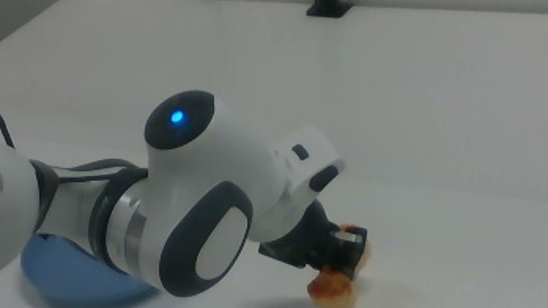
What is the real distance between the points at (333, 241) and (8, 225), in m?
0.423
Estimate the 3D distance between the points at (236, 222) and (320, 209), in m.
0.160
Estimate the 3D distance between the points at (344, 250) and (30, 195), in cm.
46.4
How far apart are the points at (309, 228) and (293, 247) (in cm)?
2.6
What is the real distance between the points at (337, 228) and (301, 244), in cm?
5.4
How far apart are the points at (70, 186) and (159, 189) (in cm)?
9.1
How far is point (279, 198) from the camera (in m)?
0.903
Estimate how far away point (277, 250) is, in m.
0.978
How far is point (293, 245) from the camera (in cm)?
96.9
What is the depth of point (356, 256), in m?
1.016
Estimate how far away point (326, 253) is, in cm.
102.6
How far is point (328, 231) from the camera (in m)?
0.991
